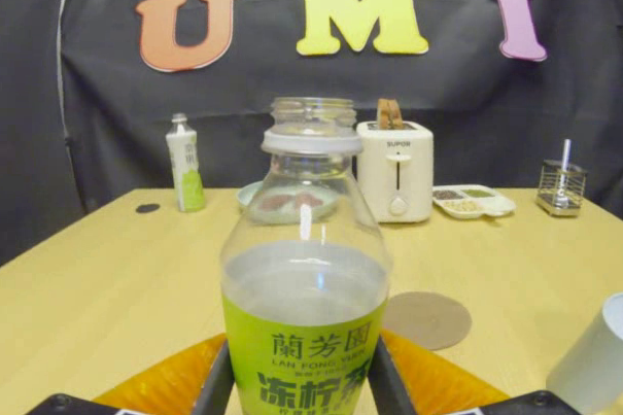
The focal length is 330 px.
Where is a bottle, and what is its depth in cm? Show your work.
Pixel: (307, 264)
Endpoints: (221, 277), (387, 277)
Size in the image = 387 − 221 = 166 px
Physical size ≈ 5.4 cm
Depth = focal length × physical size / size in the image = 330 × 5.4 / 166 = 10.7 cm
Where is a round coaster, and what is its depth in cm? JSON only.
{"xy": [425, 315], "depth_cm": 28.7}
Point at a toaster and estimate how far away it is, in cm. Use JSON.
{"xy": [393, 164], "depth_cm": 48.6}
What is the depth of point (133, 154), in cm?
81.9
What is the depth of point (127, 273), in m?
0.383
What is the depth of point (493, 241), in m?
0.437
